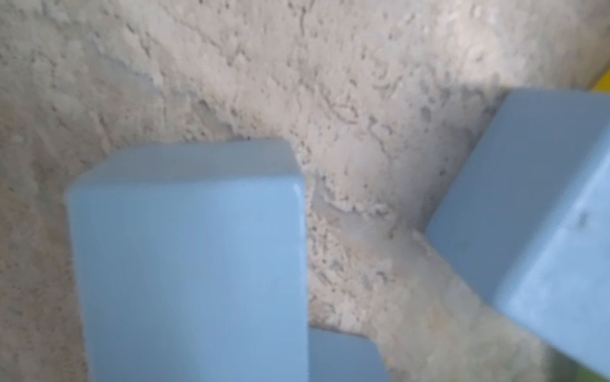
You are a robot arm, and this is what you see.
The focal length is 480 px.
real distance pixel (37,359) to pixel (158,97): 2.1 inches.
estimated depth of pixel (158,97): 3.2 inches.
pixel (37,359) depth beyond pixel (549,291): 1.0 inches.
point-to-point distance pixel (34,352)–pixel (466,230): 3.3 inches.
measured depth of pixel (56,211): 3.4 inches.
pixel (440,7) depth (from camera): 3.3 inches.
